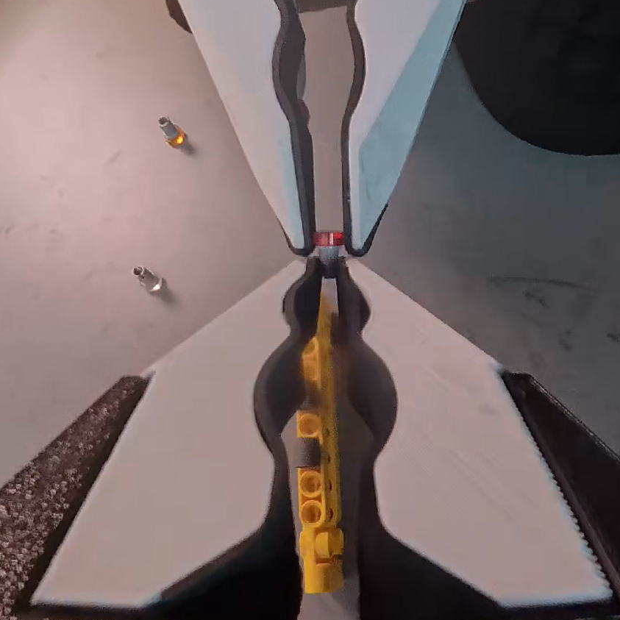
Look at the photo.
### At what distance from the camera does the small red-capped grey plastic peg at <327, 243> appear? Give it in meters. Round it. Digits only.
0.14

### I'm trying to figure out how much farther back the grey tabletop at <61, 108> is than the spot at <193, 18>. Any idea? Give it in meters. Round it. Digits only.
0.13

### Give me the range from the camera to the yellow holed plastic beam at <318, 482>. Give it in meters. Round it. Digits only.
0.17

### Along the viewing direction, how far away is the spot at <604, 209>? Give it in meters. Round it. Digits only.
0.19

